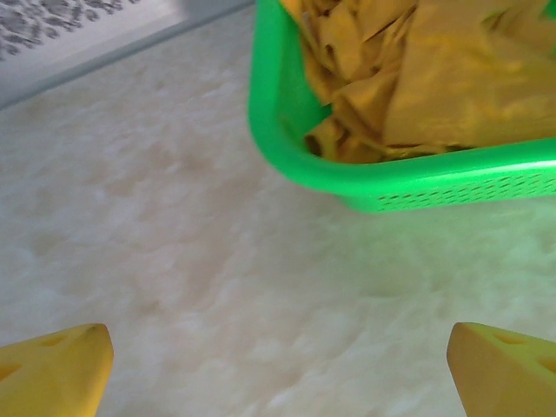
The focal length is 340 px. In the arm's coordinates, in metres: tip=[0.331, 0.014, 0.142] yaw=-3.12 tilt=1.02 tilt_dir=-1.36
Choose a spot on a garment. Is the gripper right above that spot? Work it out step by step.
Garment: pixel (434, 78)
Where the gripper would land: (343, 380)
Offset right in the picture ~ 0.088 m
Offset up in the picture ~ 0.182 m
Picture right, in the arm's axes = (cos(yaw), sin(yaw)) = (cos(-3.12), sin(-3.12)) = (-1.000, -0.022)
Picture up, in the arm's axes = (-sin(yaw), cos(yaw)) = (0.022, -1.000)
Move = offset right * picture right + offset up * picture up = 0.088 * (-1.000, -0.022) + 0.182 * (0.022, -1.000) = (-0.084, -0.184) m
New position = tip + move = (0.331, 0.014) + (-0.084, -0.184) = (0.247, -0.170) m
Distance to move = sqrt((-0.084)**2 + (-0.184)**2) = 0.202 m
Lined up (within 0.02 m)? 0.202 >= 0.02, so no
